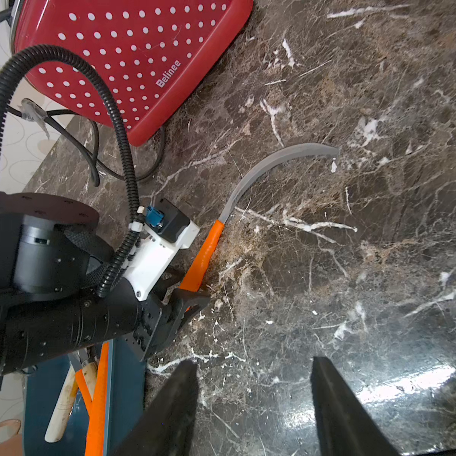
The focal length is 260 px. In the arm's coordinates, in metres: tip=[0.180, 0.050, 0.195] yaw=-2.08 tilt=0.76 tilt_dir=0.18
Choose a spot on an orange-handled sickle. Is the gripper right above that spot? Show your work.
Orange-handled sickle: at (307, 149)
Spot straight below the gripper: (353, 298)
Offset right in the image ≈ -0.045 m
Offset up in the image ≈ 0.152 m
Image right, in the arm's axes = (cos(yaw), sin(yaw)) = (cos(-2.08), sin(-2.08)) = (-0.487, -0.873)
Image up, in the arm's axes = (-sin(yaw), cos(yaw)) = (0.873, -0.487)
Move = offset right · image right + offset up · image up = -0.045 · (-0.487, -0.873) + 0.152 · (0.873, -0.487) = (0.155, -0.035) m
Goal = tip + move = (0.180, 0.050) + (0.155, -0.035) = (0.335, 0.015) m
Distance to move = √(0.155² + (-0.035)²) = 0.159 m
Lined up (within 0.02 m)? 0.159 ≥ 0.02, so no
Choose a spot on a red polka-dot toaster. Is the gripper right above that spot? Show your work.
Red polka-dot toaster: at (153, 46)
Spot straight below the gripper: (353, 298)
Offset right in the image ≈ -0.209 m
Offset up in the image ≈ 0.275 m
Image right, in the arm's axes = (cos(yaw), sin(yaw)) = (cos(-2.08), sin(-2.08)) = (-0.487, -0.873)
Image up, in the arm's axes = (-sin(yaw), cos(yaw)) = (0.873, -0.487)
Move = offset right · image right + offset up · image up = -0.209 · (-0.487, -0.873) + 0.275 · (0.873, -0.487) = (0.342, 0.049) m
Goal = tip + move = (0.180, 0.050) + (0.342, 0.049) = (0.522, 0.099) m
Distance to move = √(0.342² + 0.049²) = 0.345 m
Lined up (within 0.02 m)? 0.345 ≥ 0.02, so no
